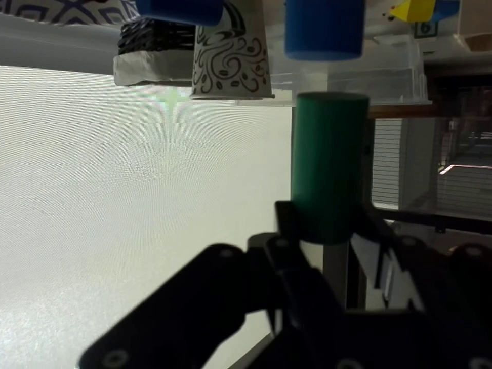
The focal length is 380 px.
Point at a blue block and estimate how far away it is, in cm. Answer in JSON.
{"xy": [324, 31], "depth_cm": 13.2}
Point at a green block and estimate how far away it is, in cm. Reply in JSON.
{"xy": [329, 159], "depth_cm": 14.4}
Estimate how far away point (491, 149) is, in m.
1.267
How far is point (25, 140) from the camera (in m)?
0.594
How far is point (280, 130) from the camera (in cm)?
113.2
